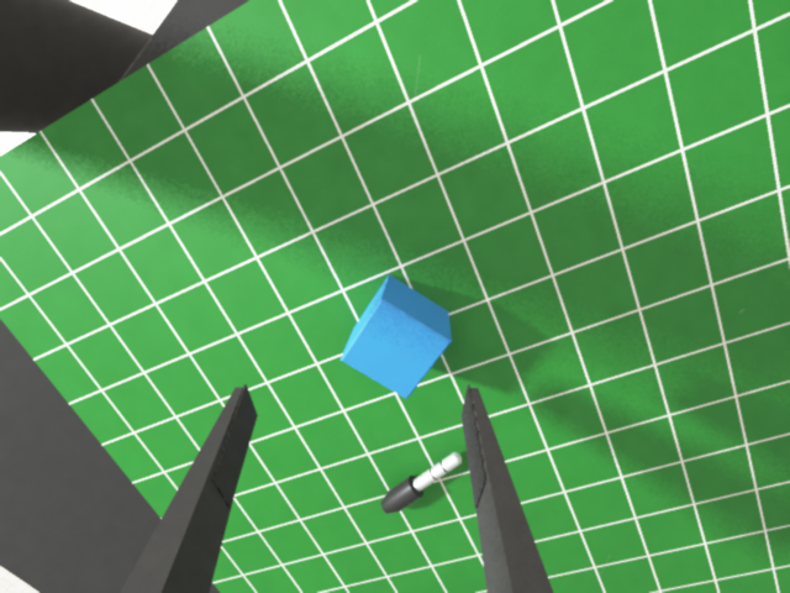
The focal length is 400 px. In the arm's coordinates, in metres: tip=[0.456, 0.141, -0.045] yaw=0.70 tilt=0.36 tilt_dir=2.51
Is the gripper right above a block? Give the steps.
Block: pixel (398, 337)
Where the gripper would land: (373, 350)
Error right in the picture ≈ 0.010 m
Error up in the picture ≈ 0.006 m
Picture right, in the arm's axes = (cos(yaw), sin(yaw)) = (cos(0.70), sin(0.70)) = (0.765, 0.644)
Picture up, in the arm's axes = (-sin(yaw), cos(yaw)) = (-0.644, 0.765)
Move = error right * picture right + error up * picture up = 0.010 * (0.765, 0.644) + 0.006 * (-0.644, 0.765) = (0.004, 0.011) m
New position = tip + move = (0.456, 0.141) + (0.004, 0.011) = (0.460, 0.152) m
Length of the move = sqrt(0.004^2 + 0.011^2) = 0.012 m
Lined up (within 0.02 m)? 0.012 < 0.02, so yes
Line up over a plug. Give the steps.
Plug: pixel (416, 484)
Where the gripper would land: (373, 350)
Error right in the picture ≈ 0.018 m
Error up in the picture ≈ -0.090 m
Picture right, in the arm's axes = (cos(yaw), sin(yaw)) = (cos(0.70), sin(0.70)) = (0.765, 0.644)
Picture up, in the arm's axes = (-sin(yaw), cos(yaw)) = (-0.644, 0.765)
Move = error right * picture right + error up * picture up = 0.018 * (0.765, 0.644) + (-0.090) * (-0.644, 0.765) = (0.072, -0.057) m
New position = tip + move = (0.456, 0.141) + (0.072, -0.057) = (0.528, 0.084) m
Length of the move = sqrt(0.072^2 + (-0.057)^2) = 0.092 m
Lined up to begin with (within 0.02 m)? 0.092 >= 0.02, so no
